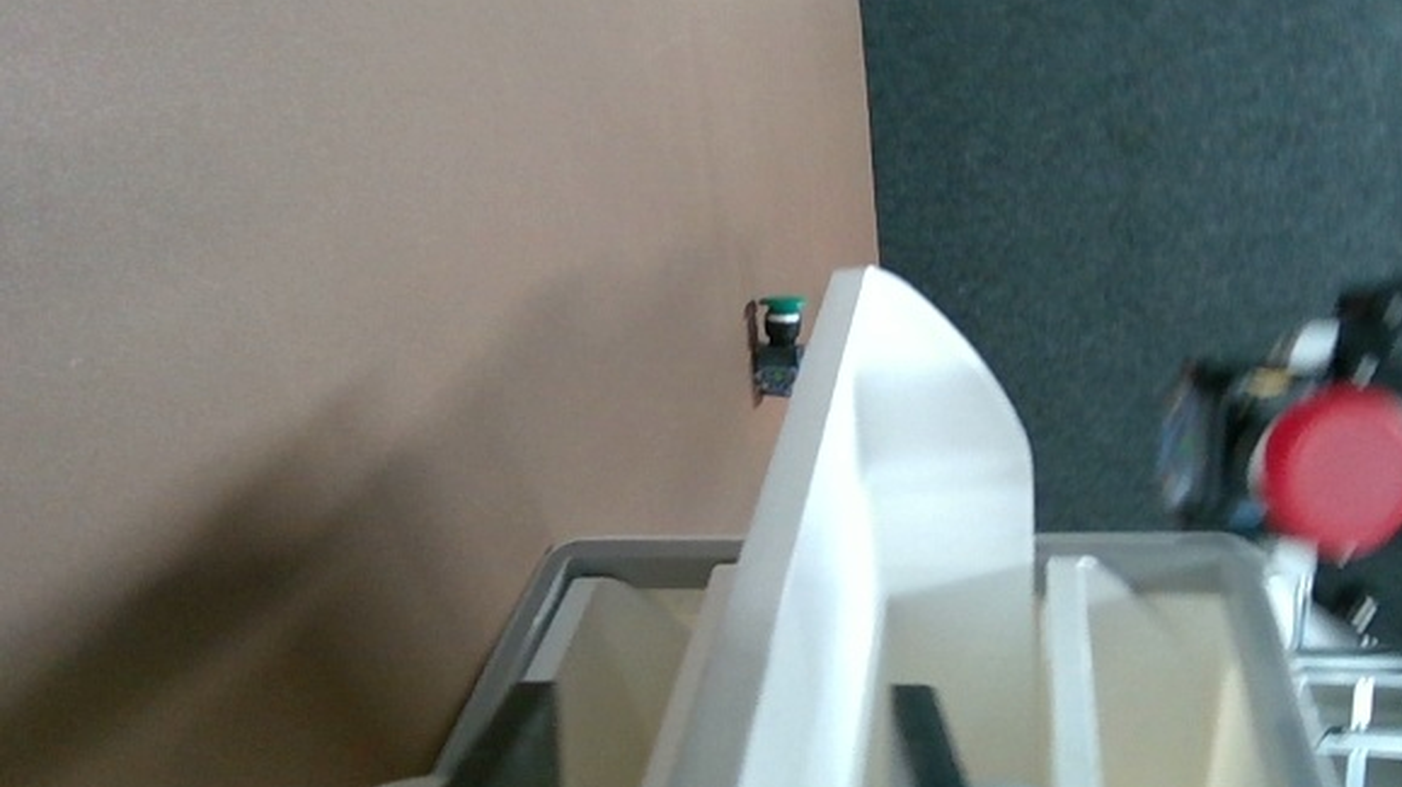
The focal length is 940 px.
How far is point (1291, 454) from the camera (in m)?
0.318
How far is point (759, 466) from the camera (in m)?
0.754
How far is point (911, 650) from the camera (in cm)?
32.6
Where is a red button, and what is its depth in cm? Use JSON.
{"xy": [1347, 470], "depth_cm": 31.2}
